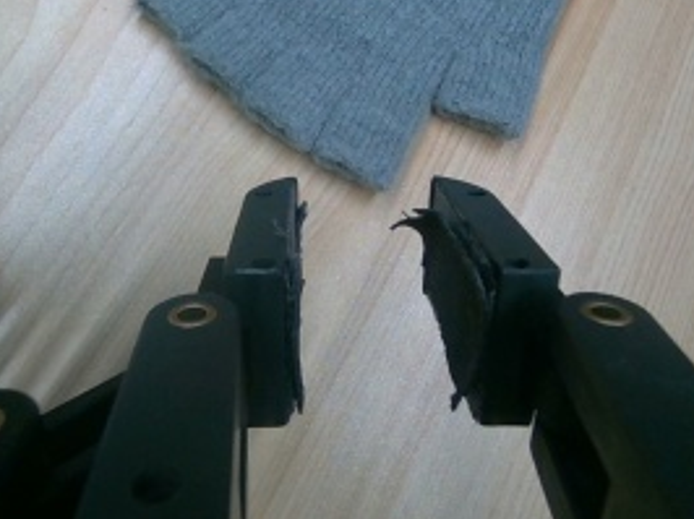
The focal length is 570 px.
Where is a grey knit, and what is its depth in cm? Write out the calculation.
Position in the image: (350, 22)
Opposite edges: (189, 56), (543, 56)
Span in pixels = 543 - 189 = 354 px
Physical span ≈ 10.9 cm
Depth = focal length * physical span / span in pixels = 570 * 10.9 / 354 = 17.6 cm
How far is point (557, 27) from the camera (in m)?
0.196
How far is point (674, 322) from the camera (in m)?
0.172
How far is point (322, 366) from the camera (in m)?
0.149
